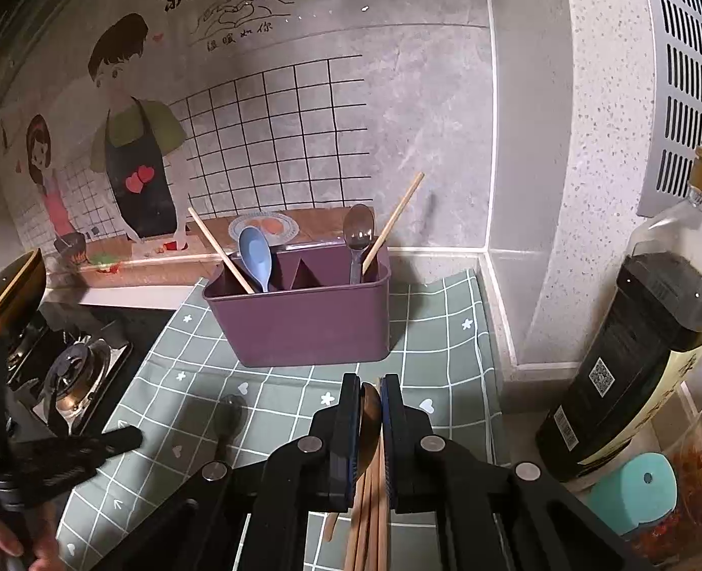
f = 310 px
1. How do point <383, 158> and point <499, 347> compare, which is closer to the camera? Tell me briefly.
I'd say point <499, 347>.
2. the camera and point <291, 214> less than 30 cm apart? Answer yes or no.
no
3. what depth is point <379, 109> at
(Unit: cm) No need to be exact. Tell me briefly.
Estimated at 31 cm.
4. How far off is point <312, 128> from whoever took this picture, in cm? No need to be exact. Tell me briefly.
Its depth is about 34 cm.
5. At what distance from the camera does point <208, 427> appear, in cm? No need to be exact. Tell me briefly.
I'd say 28 cm.
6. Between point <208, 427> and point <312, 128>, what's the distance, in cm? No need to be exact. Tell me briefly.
It comes to 35 cm.
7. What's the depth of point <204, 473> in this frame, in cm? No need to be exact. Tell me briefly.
Somewhere near 6 cm.
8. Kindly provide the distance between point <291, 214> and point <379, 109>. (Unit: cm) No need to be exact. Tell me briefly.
Straight line: 18 cm.
